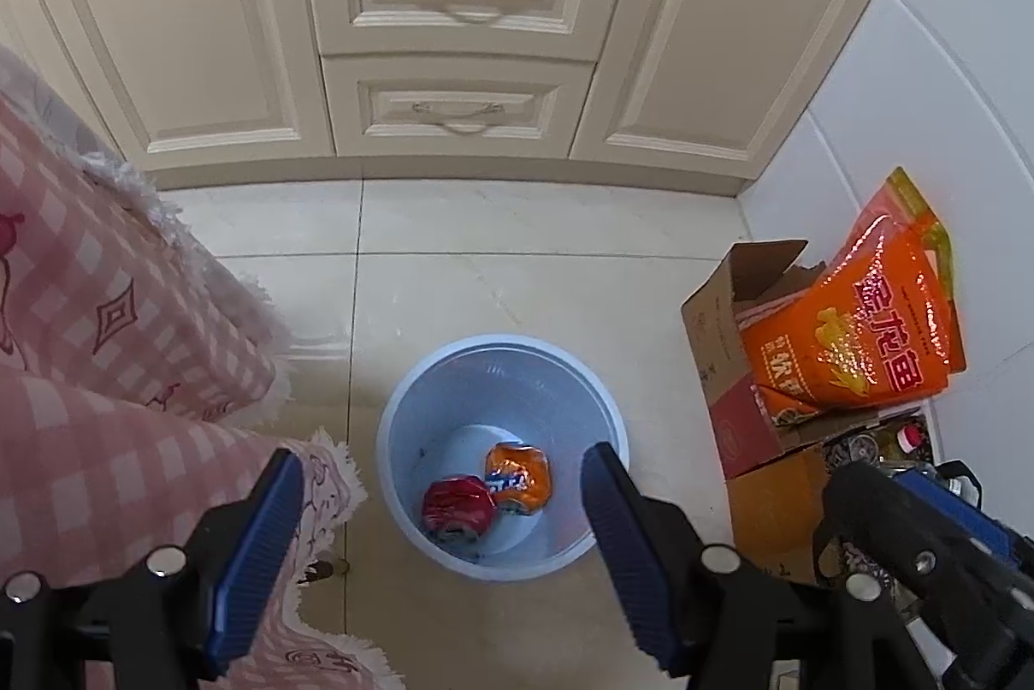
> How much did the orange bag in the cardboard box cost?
I can't tell its price from the photo.
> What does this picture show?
It shows a gripper's view down onto a tiled floor, where a pale bucket holding crushed cans sits between a pink checked cloth and some cardboard boxes.
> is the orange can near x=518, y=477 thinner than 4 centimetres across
nope
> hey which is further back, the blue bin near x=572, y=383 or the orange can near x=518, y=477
the orange can
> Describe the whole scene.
A pale blue bucket with two crushed cans in it, one red and one orange, stands on a light tiled floor in front of cream cabinets. A pink checked cloth with a frilly white edge hangs on the left, and cardboard boxes holding a bright orange bag and other items sit against the wall on the right. Black gripper fingers with blue pads reach in from the bottom of the view.
